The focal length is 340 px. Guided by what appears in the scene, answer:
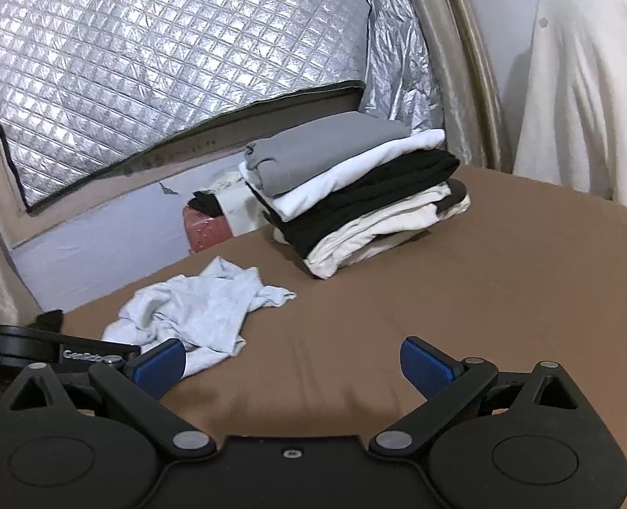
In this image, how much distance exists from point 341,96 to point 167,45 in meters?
0.58

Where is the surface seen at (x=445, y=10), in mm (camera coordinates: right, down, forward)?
(489, -861, 932)

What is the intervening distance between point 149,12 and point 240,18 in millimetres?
284

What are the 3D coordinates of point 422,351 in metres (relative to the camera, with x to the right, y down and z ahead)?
(0.038, 0.033, 0.112)

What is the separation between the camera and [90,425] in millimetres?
51

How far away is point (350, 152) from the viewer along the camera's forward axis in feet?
1.58

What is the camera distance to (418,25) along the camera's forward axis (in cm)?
96.6

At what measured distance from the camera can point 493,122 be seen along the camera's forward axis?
1074mm

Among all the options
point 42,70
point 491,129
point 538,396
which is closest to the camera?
point 538,396

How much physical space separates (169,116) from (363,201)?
712 mm

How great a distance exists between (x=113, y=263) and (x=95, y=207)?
20.6 centimetres

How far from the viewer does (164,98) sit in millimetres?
867

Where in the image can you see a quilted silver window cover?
(167, 59)

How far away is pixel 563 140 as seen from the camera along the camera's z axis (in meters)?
0.68

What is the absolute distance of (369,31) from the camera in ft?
3.21

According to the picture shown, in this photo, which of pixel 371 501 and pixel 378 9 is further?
pixel 378 9

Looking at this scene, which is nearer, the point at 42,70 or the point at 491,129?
the point at 42,70

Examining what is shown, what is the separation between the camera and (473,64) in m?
1.03
